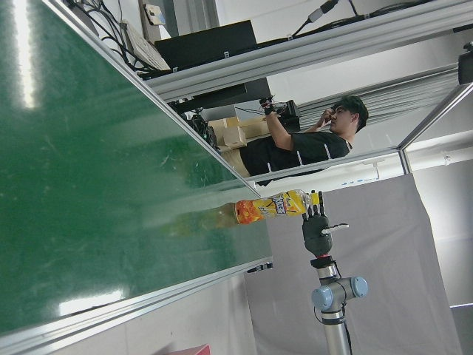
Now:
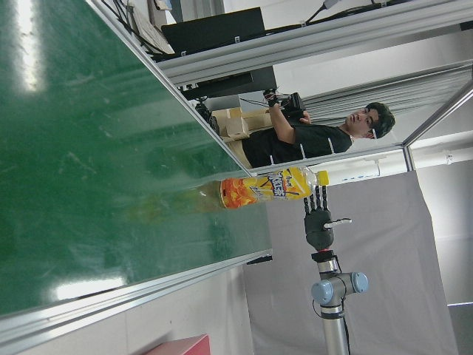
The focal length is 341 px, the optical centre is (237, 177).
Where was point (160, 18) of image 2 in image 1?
[154, 32]
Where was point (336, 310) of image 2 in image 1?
[337, 315]
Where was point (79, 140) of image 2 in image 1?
[71, 164]
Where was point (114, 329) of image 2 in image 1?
[115, 342]
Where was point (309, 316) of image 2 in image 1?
[311, 322]
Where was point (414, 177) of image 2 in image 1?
[412, 179]
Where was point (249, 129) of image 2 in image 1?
[246, 138]
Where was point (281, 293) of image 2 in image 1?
[284, 301]
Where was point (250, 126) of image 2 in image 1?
[248, 134]
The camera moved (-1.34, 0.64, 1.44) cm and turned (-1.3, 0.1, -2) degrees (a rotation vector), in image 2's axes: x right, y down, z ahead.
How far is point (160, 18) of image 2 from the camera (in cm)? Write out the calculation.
Same point in image 1: (154, 32)
Lens distortion: small
With the camera's turn undone = (154, 32) rotated by (1.3, -0.1, 2) degrees = (158, 20)
Shift in x = 158 − 160 = -2 px, too small to triangulate
Depth ≈ 135.3 cm
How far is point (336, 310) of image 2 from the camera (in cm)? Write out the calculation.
Same point in image 1: (337, 315)
Lens distortion: small
With the camera's turn undone = (337, 315) rotated by (1.3, -0.1, 2) degrees = (331, 309)
Shift in x = 331 − 336 = -5 px, too small to triangulate
Depth ≈ 116.9 cm
